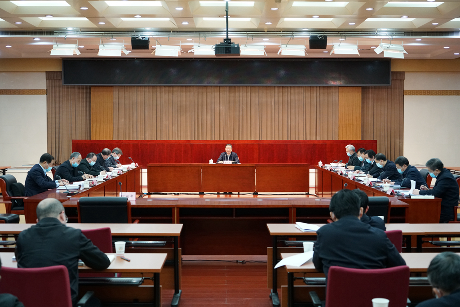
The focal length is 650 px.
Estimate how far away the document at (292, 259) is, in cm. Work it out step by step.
Edge pixels: (276, 264), (312, 257)
Physical span ~ 25.3 cm
Span in the image = sqrt((312 - 276)**2 + (264 - 257)**2) = 37 px
Distance = focal length * physical span / span in the image = 650 * 25.3 / 37 = 444.5 cm
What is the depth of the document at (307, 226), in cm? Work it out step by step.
Edge pixels: (295, 225), (318, 229)
Physical span ~ 22.5 cm
Span in the image = sqrt((318 - 295)**2 + (229 - 225)**2) = 23 px
Distance = focal length * physical span / span in the image = 650 * 22.5 / 23 = 635.9 cm
